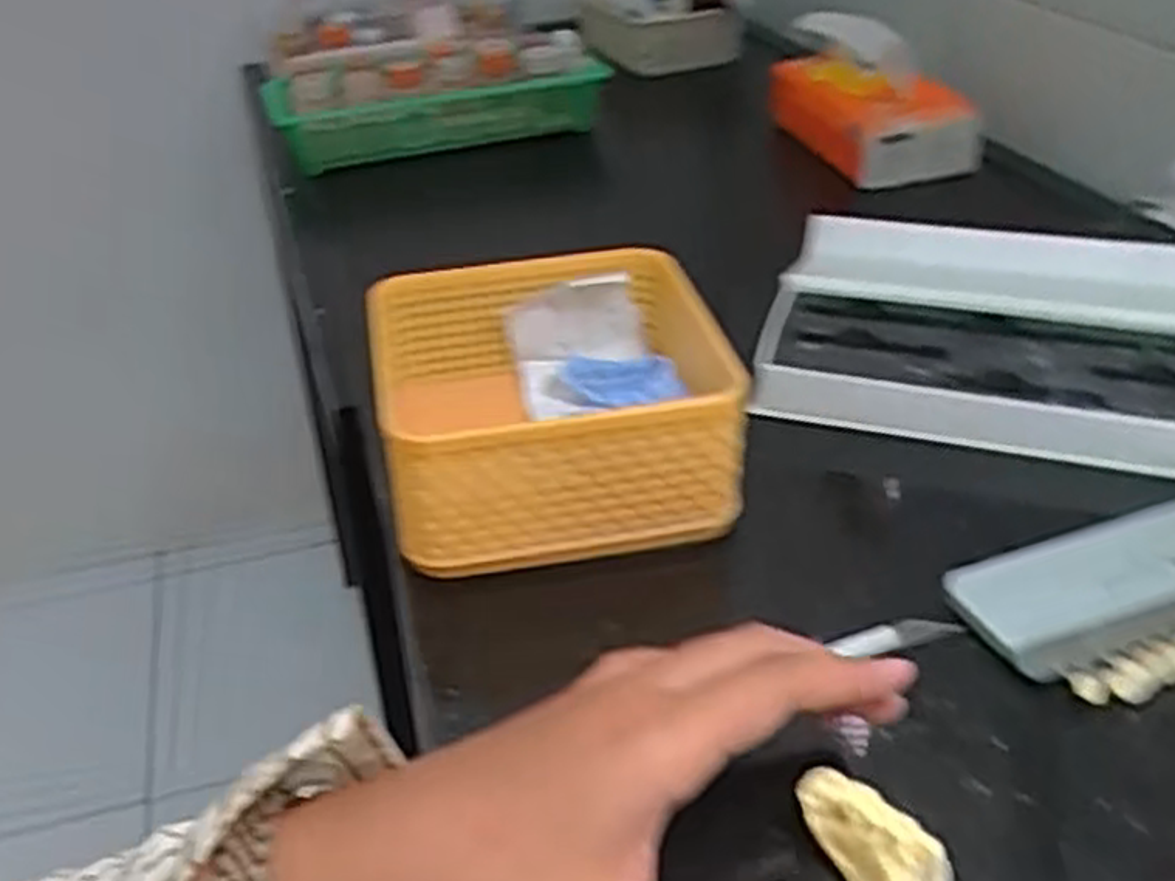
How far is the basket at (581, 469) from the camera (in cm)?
45.2
